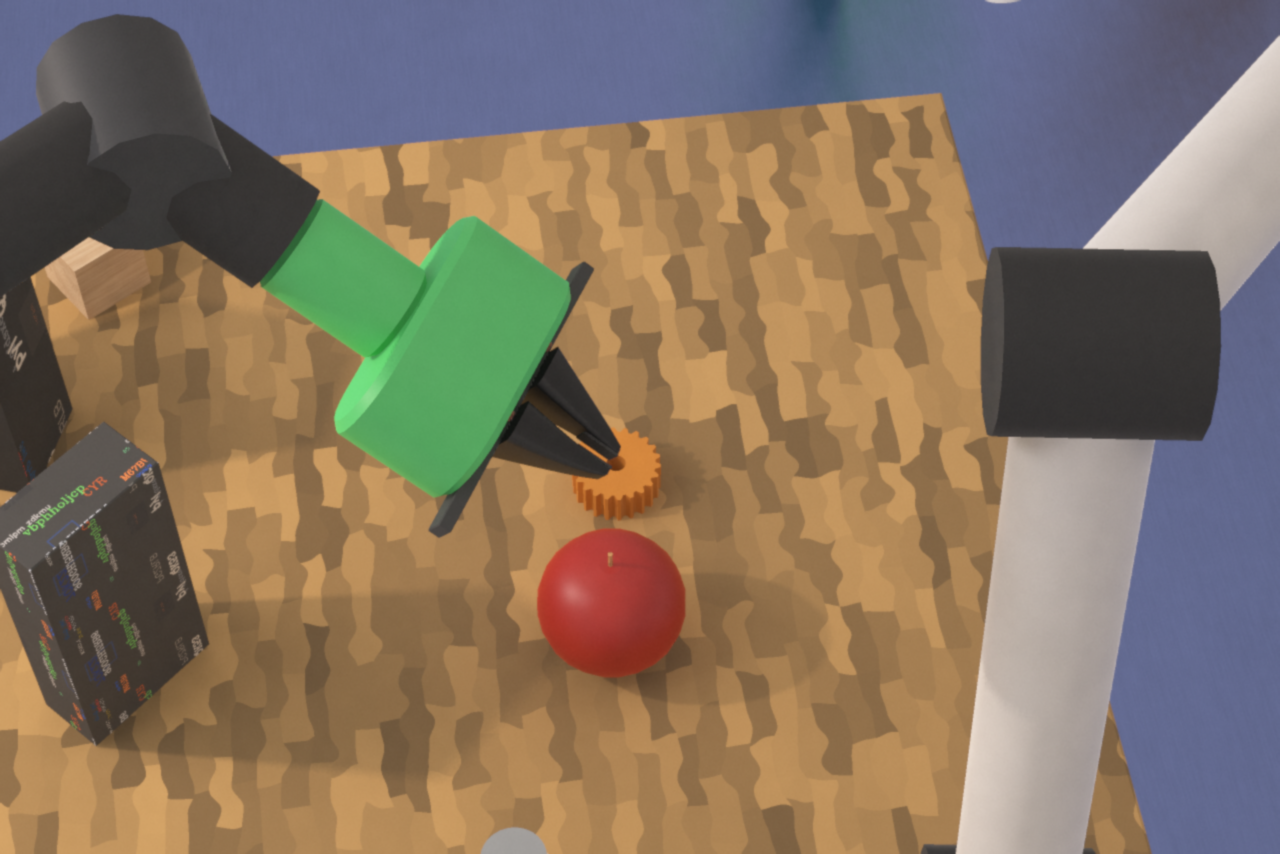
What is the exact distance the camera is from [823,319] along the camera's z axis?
150.0cm

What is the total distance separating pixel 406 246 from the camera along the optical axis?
153.7 centimetres

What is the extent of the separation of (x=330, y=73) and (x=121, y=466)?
5.131 ft

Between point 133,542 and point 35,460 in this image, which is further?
point 35,460

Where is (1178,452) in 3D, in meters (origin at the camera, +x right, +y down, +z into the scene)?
(0.532, 0.025, 2.406)

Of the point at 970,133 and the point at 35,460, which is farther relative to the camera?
the point at 970,133

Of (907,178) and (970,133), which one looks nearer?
(907,178)

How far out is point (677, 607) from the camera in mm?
1313

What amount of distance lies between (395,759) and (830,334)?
38.6cm

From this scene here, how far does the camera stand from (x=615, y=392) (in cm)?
146.7

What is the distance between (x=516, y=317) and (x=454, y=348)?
0.100ft

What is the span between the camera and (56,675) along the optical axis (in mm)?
1282

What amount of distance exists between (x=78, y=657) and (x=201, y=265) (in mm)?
348

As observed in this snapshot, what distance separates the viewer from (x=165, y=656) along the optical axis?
1330 mm

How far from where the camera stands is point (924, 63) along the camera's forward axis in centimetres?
273.0

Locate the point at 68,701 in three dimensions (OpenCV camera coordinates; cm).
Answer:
(-30.5, 14.7, 130.0)

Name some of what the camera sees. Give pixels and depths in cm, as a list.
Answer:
- gear (623, 480): 140.2 cm

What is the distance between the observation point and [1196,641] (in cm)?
227.6
